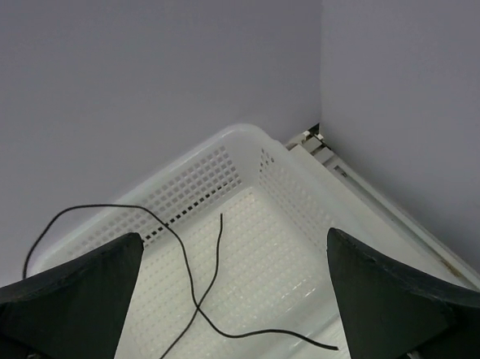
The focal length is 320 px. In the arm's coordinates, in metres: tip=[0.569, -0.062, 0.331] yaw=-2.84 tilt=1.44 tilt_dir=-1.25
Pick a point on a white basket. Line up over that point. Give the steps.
White basket: pixel (241, 175)
Going straight down, the gripper lands at: (292, 338)
Error right in the picture ≈ -0.052 m
Error up in the picture ≈ 0.223 m
Picture right, in the arm's axes = (cos(yaw), sin(yaw)) = (cos(-2.84), sin(-2.84)) = (-0.955, -0.297)
Picture up, in the arm's axes = (-sin(yaw), cos(yaw)) = (0.297, -0.955)
Move = error right × picture right + error up × picture up = -0.052 × (-0.955, -0.297) + 0.223 × (0.297, -0.955) = (0.116, -0.198) m
New position = tip + move = (0.569, -0.062) + (0.116, -0.198) = (0.685, -0.260) m
Distance to move = √(0.116² + (-0.198)²) = 0.229 m
Lined up before the move (within 0.02 m)? 0.229 ≥ 0.02, so no
